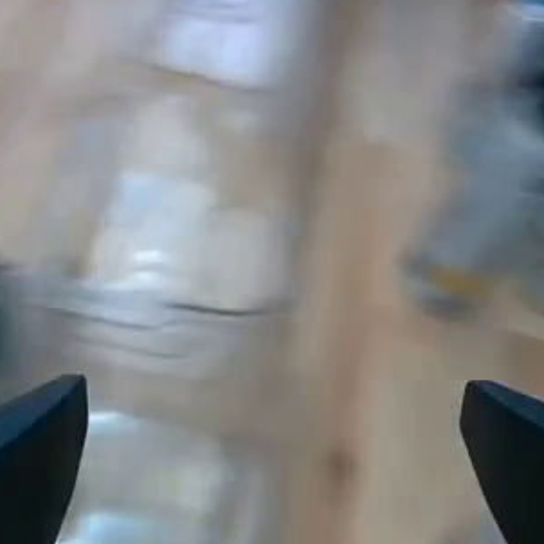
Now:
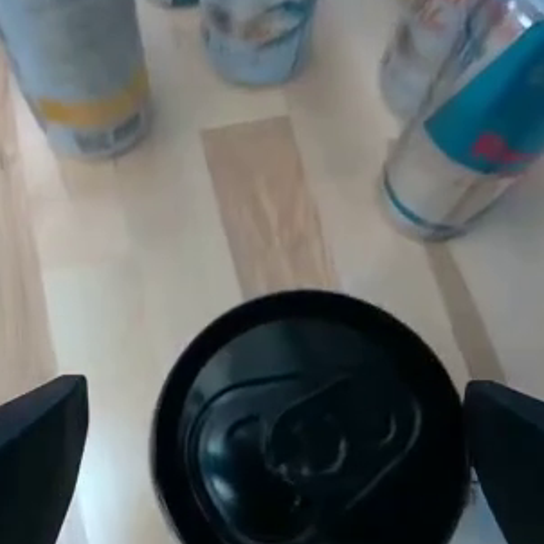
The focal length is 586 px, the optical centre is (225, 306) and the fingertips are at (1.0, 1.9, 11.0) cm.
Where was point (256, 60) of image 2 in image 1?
out of view
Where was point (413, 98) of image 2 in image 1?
out of view
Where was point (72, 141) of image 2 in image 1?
[429, 295]
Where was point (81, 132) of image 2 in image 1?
[438, 294]
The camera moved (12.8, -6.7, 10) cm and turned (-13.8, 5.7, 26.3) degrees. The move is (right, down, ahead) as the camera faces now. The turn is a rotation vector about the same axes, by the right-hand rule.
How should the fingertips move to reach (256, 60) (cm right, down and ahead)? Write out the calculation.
In image 1: out of view, so can't triangulate
Depth by eye ~ 28.1 cm
Right of the camera = (x - centre x) * depth / focal length = (256 - 225) * 28.1 / 586 = 1.5 cm
Down from the camera = (y - centre y) * depth / focal length = (60 - 306) * 28.1 / 586 = -11.8 cm
From the fingertips = (right, down, depth) - fingertips = (1.5, -11.8, 28.1) - (1.0, 1.9, 11.0) = (0.5, -13.7, 17.1) cm
If I closed now, would that point be between the fingertips? no
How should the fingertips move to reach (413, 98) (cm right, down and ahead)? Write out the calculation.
In image 1: out of view, so can't triangulate
Depth by eye ~ 27.7 cm
Right of the camera = (x - centre x) * depth / focal length = (413 - 225) * 27.7 / 586 = 8.9 cm
Down from the camera = (y - centre y) * depth / focal length = (98 - 306) * 27.7 / 586 = -9.8 cm
From the fingertips = (right, down, depth) - fingertips = (8.9, -9.8, 27.7) - (1.0, 1.9, 11.0) = (7.9, -11.7, 16.7) cm
If I closed now, would that point be between the fingertips? no
